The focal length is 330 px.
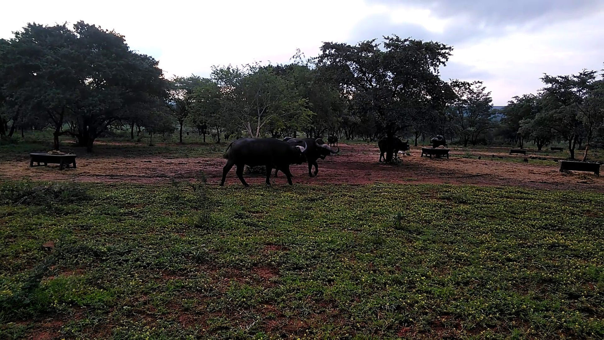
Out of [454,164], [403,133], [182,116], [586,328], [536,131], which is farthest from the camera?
[182,116]

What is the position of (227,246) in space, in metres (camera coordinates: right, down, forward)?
(-1.22, 1.25, 5.36)

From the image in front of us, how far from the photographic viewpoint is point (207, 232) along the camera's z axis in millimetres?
6055

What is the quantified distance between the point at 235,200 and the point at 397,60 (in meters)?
13.9

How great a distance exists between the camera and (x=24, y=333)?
10.2 ft

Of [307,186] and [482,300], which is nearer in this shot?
[482,300]

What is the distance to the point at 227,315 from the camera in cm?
351

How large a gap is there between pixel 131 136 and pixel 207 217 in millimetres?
42877

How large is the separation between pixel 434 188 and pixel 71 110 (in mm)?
23991

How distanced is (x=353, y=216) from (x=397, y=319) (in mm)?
3981

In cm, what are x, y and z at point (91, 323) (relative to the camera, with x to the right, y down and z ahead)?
(-211, 154, 330)

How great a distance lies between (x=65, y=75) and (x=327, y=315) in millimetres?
25148

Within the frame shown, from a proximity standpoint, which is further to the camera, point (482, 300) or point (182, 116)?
point (182, 116)

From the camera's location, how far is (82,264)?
454cm

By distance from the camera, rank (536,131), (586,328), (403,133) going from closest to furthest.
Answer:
(586,328) → (403,133) → (536,131)

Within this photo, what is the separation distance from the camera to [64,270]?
4387 mm

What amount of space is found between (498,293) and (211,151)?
1019 inches

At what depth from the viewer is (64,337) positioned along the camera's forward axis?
3.11 m

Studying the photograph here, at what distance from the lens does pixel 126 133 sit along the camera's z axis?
52.4 m

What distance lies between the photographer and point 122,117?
1008 inches

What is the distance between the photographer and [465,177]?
15.2m

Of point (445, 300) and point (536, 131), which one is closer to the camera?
point (445, 300)

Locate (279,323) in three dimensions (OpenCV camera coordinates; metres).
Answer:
(-0.24, 1.59, 3.43)
